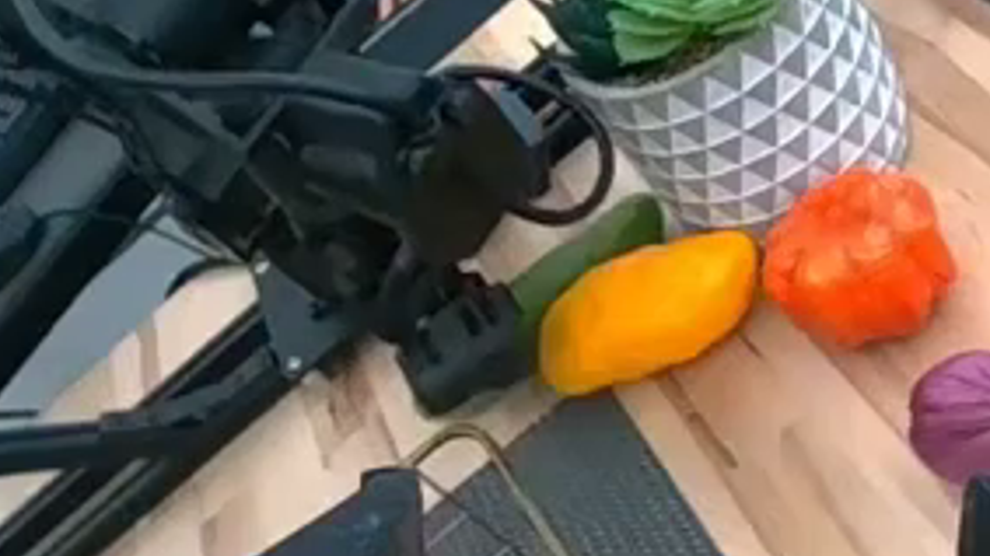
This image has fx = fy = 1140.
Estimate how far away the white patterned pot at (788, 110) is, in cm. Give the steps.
True size ≈ 12.0 cm
Edges: (642, 174), (883, 45)
Size in the image = √((883 − 642)² + (174 − 45)²) = 273 px
Distance = focal length × true size ÷ size in the image = 1140 × 12.0 ÷ 273 = 50.1 cm
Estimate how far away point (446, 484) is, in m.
0.589
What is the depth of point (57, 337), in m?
0.895
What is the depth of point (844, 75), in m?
0.483
